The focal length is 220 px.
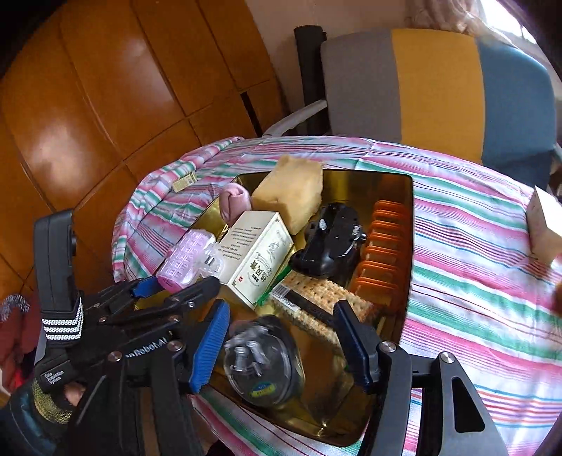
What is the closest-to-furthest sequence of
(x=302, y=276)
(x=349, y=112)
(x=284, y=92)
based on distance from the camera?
(x=302, y=276) < (x=349, y=112) < (x=284, y=92)

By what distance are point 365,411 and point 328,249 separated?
146mm

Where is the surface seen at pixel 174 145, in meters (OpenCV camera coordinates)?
(-0.510, -0.487, 0.869)

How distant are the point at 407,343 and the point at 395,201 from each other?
0.17 m

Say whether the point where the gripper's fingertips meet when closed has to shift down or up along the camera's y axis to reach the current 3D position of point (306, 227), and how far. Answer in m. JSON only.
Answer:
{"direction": "up", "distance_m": 0.059}

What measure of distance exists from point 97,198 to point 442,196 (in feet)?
3.62

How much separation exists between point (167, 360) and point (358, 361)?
6.8 cm

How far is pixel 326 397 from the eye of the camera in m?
0.14

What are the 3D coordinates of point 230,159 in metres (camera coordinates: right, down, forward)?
(-0.140, -0.247, 0.564)

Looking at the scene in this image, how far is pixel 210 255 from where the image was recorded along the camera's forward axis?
0.19 m

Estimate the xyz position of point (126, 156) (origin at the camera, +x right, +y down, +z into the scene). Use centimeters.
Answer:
(-67.4, -39.3, 70.8)

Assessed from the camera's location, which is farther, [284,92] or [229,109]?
[284,92]

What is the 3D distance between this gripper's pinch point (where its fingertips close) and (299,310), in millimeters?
52

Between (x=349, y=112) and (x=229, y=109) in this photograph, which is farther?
(x=229, y=109)

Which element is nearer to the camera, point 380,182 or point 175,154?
point 380,182

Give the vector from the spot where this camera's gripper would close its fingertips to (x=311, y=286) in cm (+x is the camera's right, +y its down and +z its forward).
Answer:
(2.6, -0.2, 5.8)

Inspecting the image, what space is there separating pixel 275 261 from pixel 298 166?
116 millimetres

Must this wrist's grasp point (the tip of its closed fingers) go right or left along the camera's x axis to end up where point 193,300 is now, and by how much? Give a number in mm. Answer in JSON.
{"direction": "left", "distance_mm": 65}

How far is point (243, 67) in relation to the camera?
951mm

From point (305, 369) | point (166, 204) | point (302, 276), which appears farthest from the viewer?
point (166, 204)

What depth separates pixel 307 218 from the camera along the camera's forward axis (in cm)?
25.8

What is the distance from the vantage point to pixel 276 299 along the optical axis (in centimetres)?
18.8

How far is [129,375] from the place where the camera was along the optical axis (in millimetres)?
54

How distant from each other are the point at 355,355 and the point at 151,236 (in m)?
0.48

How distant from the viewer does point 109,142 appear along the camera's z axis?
2.041 ft

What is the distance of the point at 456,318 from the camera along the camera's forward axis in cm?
14.3

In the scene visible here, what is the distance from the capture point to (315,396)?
146 millimetres
